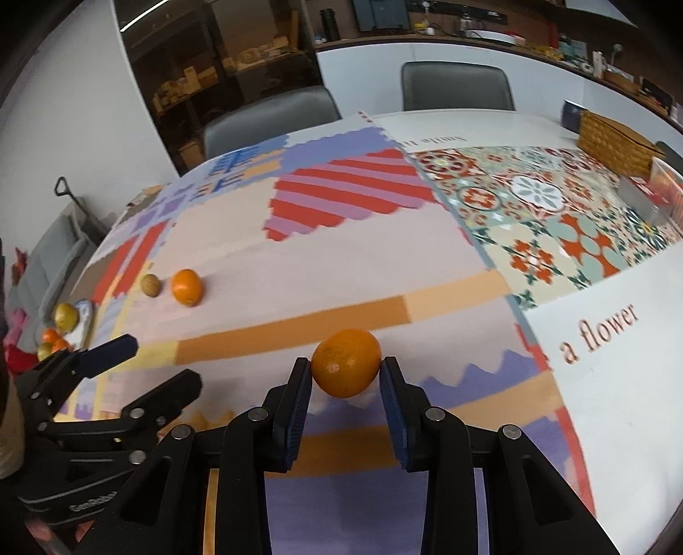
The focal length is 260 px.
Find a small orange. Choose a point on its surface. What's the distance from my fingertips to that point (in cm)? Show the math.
Where the fingertips would meet: at (347, 367), depth ~ 12.9 cm
Small orange: at (345, 363), depth ~ 10.7 cm
Ahead = object depth - fingertip depth = 10.7 - 12.9 = -2.2 cm
Right of the fingertips ~ -0.1 cm
Down from the fingertips ~ -0.8 cm
Distance = sqrt(ahead**2 + right**2 + down**2) = sqrt((-2.2)**2 + (-0.1)**2 + (-0.8)**2) = 2.3 cm
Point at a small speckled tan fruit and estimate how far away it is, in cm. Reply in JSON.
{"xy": [150, 284], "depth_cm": 23.6}
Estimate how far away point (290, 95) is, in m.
0.530
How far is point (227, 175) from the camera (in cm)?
44.0
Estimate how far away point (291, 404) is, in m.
0.079
